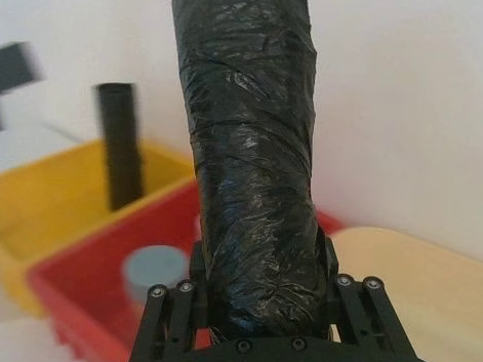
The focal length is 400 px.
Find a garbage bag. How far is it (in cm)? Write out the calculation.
Position in the image: (241, 9)
Edges: (193, 156), (311, 144)
Span in the image = √((311 - 193)² + (156 - 144)²) = 119 px
True span ≈ 4.3 cm
Distance from the camera = focal length × true span / span in the image = 400 × 4.3 / 119 = 14.5 cm
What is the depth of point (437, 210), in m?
0.37
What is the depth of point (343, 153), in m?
0.41
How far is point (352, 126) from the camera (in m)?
0.39
